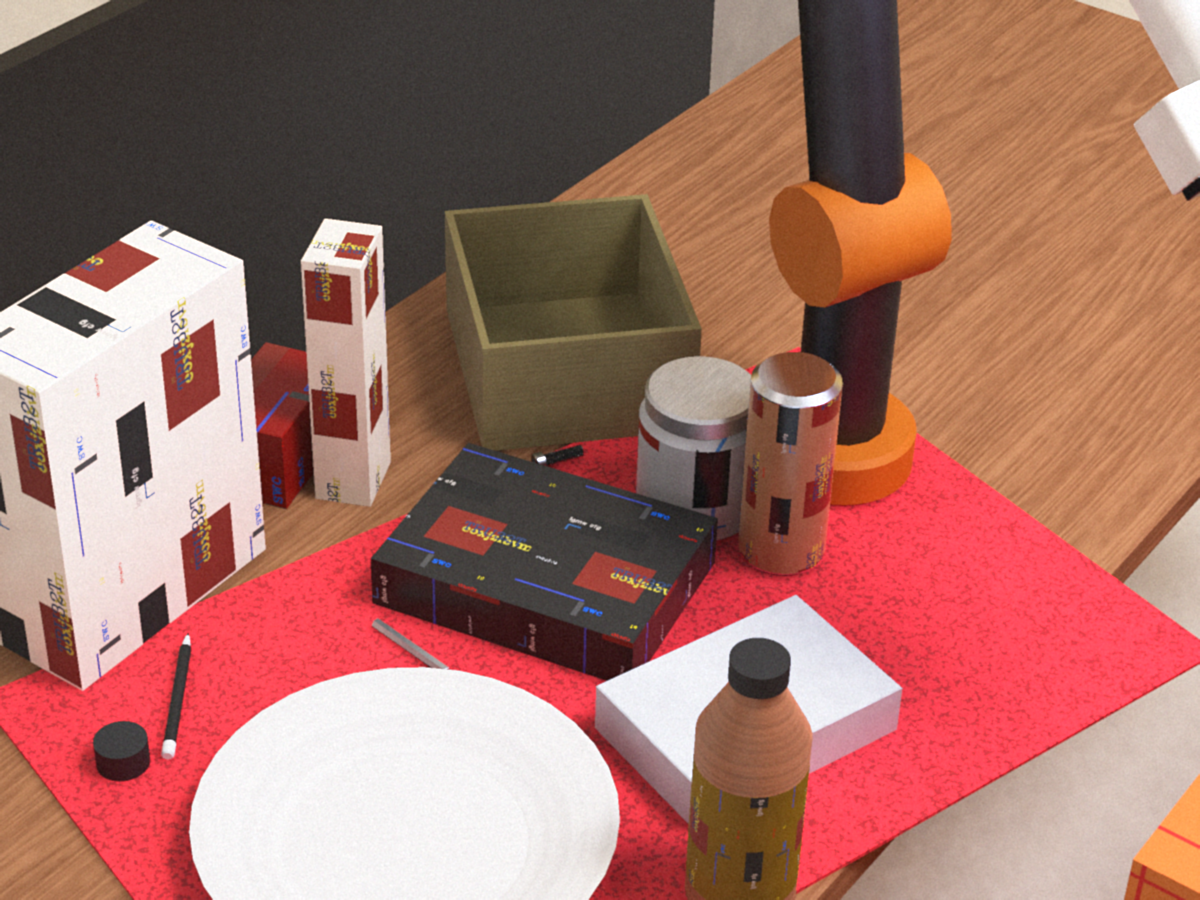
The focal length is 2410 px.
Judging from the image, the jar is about 0.3 feet long.
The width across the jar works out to 0.2 feet.
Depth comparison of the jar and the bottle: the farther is the jar.
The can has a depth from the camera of 4.6 feet.
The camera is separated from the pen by 4.4 feet.
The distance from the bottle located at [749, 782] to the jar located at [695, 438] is 1.0 feet.
